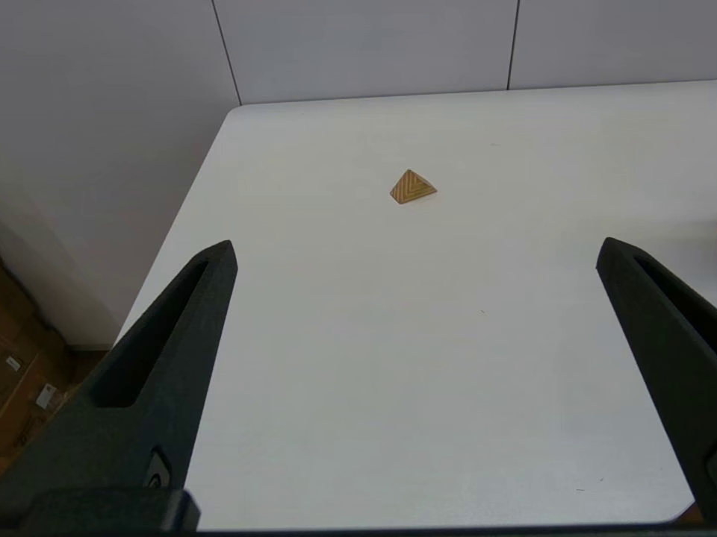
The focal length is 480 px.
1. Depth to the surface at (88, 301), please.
115.6 cm
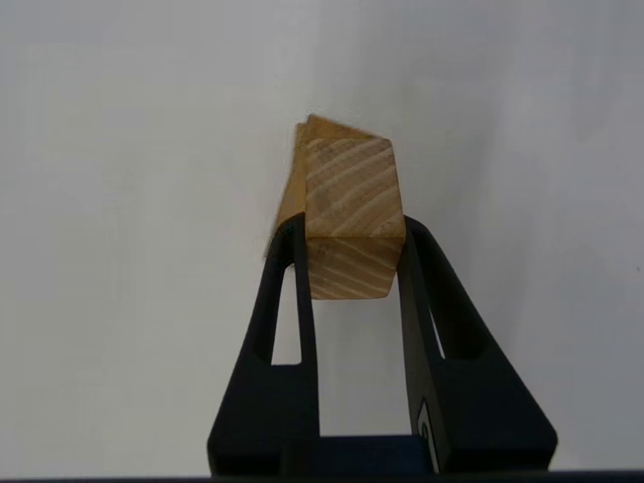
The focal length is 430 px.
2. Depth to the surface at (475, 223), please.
20.6 cm
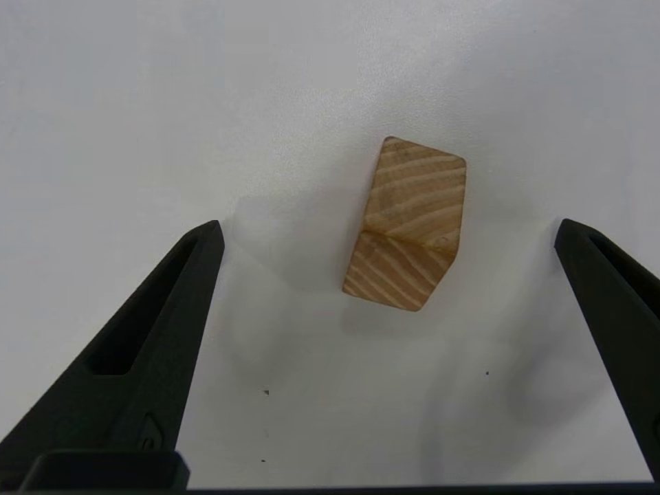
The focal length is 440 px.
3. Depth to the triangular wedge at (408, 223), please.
10.8 cm
